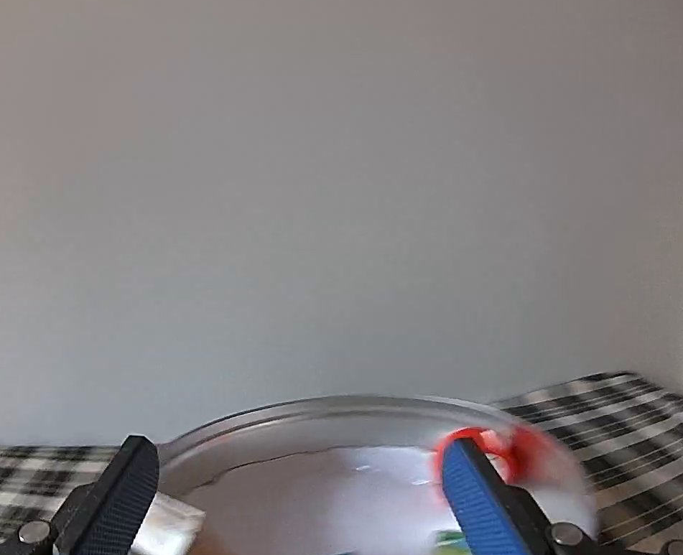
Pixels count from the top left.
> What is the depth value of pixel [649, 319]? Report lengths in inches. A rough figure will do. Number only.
21
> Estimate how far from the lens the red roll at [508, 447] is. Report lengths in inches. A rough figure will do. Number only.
11
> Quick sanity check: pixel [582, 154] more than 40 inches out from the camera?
nope
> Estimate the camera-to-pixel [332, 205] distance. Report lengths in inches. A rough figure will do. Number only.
17
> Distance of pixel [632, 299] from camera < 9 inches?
nope
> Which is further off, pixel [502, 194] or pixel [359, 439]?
pixel [502, 194]
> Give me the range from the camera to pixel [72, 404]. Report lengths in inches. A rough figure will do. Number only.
16
